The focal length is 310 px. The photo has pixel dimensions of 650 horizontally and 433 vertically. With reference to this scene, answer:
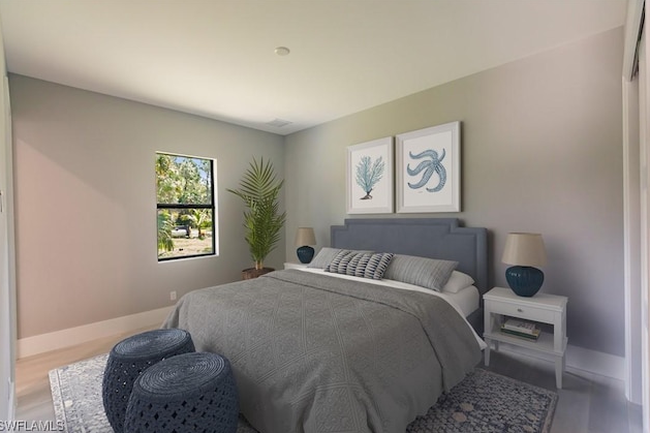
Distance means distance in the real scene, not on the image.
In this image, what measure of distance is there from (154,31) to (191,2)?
48 centimetres

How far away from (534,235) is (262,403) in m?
2.29

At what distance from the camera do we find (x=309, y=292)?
2.50m

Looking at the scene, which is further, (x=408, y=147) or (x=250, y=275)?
(x=250, y=275)

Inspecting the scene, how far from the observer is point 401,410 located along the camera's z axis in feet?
5.15

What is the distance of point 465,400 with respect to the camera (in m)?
2.06

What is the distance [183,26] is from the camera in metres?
2.21

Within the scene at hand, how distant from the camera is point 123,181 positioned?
3.52 meters

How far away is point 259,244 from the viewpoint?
4307 mm

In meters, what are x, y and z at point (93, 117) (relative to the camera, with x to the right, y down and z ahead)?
(-2.48, -1.06, 3.31)

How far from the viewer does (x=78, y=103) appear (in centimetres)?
321

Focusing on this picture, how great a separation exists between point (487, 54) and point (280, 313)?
269 cm

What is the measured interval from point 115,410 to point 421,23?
3120 mm

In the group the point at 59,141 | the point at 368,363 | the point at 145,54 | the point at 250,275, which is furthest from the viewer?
the point at 250,275

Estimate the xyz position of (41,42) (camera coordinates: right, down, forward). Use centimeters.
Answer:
(-218, -133, 238)

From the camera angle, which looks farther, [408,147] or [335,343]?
[408,147]

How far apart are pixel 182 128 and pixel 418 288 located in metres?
3.44

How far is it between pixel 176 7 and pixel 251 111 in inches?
77.0

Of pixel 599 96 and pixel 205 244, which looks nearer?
pixel 599 96

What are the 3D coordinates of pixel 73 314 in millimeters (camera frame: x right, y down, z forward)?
(-2584, 1011, 3175)

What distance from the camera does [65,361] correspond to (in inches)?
109

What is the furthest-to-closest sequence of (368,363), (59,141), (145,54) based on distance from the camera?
(59,141), (145,54), (368,363)

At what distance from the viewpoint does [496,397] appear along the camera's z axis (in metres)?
2.08
